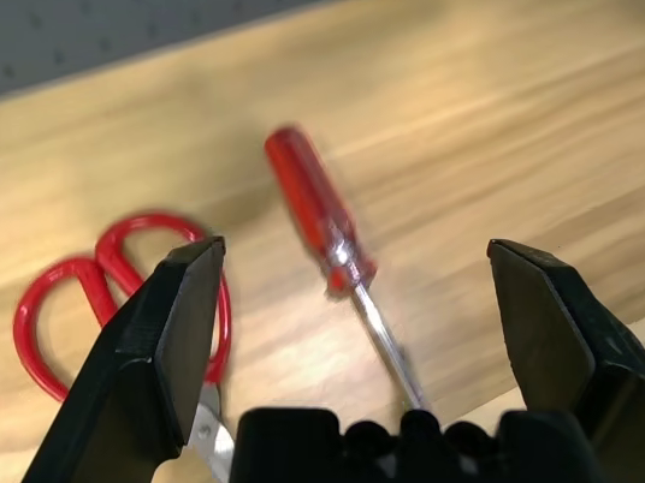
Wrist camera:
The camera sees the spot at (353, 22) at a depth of 27.1 centimeters.
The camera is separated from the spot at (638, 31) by 27.6 centimeters.
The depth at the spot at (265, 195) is 23.2 centimeters.
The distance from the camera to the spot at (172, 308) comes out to 9.1 centimeters.
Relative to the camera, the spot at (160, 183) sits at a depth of 23.2 centimeters.
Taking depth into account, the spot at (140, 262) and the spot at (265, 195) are 6.6 centimeters apart.
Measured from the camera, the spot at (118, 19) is 23.0 centimeters away.
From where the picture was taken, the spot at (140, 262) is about 21.7 centimeters away.
